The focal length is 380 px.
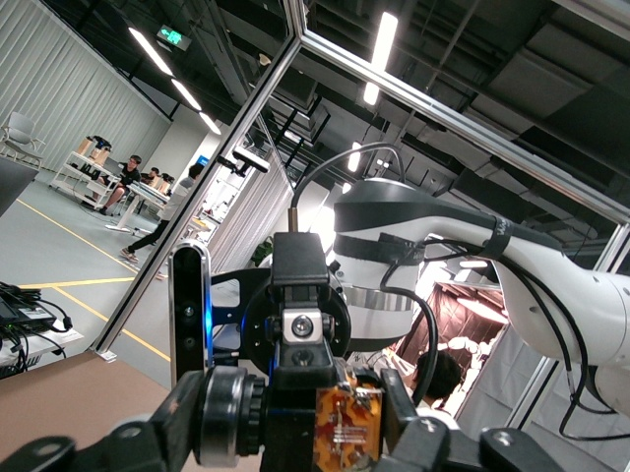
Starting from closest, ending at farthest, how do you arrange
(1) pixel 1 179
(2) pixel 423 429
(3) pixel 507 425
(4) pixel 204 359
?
(2) pixel 423 429, (4) pixel 204 359, (1) pixel 1 179, (3) pixel 507 425

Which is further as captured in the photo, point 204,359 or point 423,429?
point 204,359

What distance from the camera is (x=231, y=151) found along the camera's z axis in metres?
1.15

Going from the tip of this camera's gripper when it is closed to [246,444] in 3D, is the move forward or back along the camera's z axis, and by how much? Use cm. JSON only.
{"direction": "back", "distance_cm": 3.9}

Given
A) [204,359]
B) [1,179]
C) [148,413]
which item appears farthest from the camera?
[148,413]

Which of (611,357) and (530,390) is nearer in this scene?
(611,357)

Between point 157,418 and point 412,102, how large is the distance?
1123mm

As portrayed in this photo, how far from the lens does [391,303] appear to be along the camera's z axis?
375 mm

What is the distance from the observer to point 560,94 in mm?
2673

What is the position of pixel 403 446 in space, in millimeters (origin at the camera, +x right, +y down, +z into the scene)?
(22, 53, 98)

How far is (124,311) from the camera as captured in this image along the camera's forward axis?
1.14 m

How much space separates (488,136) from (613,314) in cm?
79.7

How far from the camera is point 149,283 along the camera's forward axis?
115.3 centimetres

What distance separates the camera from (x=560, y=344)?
1.392 ft

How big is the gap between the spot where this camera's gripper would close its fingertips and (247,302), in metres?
0.09

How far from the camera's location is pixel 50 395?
2.823 feet

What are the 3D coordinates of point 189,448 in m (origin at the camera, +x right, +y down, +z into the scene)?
(-0.045, 0.074, 0.133)

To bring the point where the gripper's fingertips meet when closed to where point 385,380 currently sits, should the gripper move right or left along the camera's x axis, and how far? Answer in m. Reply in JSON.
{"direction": "right", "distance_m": 0.035}

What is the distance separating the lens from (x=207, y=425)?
124 millimetres

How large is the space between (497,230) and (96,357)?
1151mm

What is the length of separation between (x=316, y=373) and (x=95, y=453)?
68 mm

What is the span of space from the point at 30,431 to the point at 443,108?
123.4cm

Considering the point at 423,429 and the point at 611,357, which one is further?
the point at 611,357

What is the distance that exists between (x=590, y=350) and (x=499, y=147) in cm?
82.2

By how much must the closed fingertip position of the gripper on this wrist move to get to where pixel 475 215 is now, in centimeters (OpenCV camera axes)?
(17.8, -8.8, 23.9)

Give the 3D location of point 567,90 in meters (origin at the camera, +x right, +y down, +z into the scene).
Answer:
(1.715, -1.030, 2.600)

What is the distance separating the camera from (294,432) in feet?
0.40
